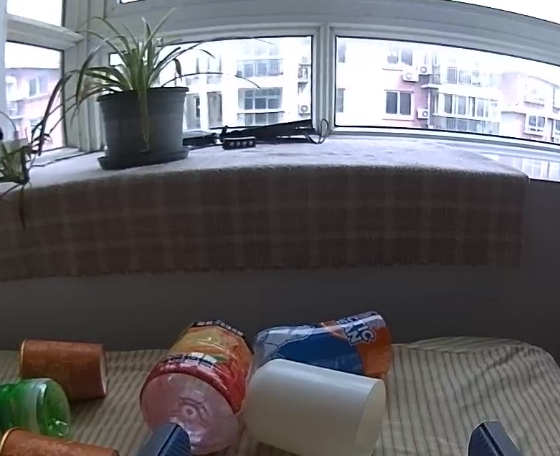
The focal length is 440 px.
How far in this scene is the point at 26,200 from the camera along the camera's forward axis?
55.8 centimetres

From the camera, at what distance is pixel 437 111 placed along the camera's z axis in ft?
4.203

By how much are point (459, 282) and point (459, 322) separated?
0.201ft

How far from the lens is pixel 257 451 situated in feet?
1.076

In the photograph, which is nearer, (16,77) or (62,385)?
(62,385)

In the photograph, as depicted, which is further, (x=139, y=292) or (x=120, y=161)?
(x=120, y=161)

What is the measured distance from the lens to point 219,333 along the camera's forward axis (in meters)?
0.373

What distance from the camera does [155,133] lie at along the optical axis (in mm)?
649

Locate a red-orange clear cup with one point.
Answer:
[199,386]

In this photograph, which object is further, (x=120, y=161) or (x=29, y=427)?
(x=120, y=161)

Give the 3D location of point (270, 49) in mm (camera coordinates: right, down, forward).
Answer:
(-38, -538, 1253)

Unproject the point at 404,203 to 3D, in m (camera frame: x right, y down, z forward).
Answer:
(0.156, -0.033, 0.544)

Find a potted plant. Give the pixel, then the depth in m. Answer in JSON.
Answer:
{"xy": [142, 110], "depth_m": 0.562}

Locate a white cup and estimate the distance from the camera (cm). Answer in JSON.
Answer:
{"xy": [314, 411], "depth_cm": 28.9}

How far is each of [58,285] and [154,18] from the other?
94.4 centimetres

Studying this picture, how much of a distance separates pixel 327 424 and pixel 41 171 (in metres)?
0.707

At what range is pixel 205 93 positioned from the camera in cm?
130.0

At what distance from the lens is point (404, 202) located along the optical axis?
545 mm

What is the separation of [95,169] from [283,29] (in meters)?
0.787

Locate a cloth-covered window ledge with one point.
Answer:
[224, 221]

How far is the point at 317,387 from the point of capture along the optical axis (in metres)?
0.302
